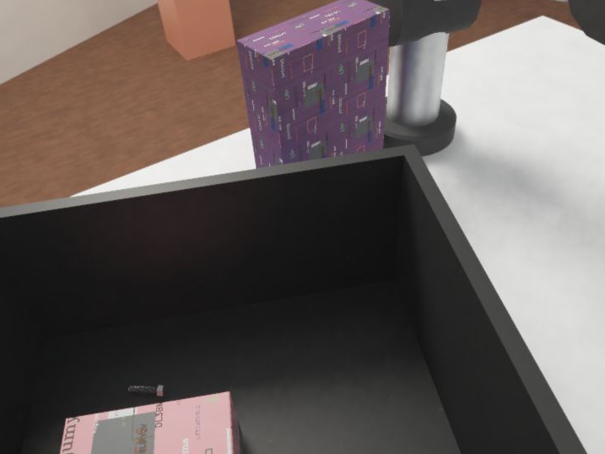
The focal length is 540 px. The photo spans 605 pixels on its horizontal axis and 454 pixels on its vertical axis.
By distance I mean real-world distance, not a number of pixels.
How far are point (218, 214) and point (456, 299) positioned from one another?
217 millimetres

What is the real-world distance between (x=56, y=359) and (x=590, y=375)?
51.2 cm

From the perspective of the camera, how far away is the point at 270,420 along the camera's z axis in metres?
0.480

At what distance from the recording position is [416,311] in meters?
0.517

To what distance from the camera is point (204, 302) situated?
0.562 m

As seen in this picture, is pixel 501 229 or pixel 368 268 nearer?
pixel 368 268

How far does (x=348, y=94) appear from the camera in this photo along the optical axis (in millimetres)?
627

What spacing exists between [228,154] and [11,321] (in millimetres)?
382

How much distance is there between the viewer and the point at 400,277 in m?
0.558

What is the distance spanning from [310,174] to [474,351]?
197 millimetres

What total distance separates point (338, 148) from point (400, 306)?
0.710 feet

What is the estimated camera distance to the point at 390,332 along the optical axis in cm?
53.9

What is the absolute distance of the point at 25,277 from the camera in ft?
1.629

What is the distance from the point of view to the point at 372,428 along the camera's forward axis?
1.541 feet

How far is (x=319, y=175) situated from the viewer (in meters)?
0.472

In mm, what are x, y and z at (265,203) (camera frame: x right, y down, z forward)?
(-33, -21, 484)

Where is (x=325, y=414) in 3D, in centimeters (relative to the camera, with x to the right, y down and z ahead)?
(2.0, 16.7, 48.1)

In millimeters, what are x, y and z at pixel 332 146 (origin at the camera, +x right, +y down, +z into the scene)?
(37, -98, 659)

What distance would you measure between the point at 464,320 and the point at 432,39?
1.307ft
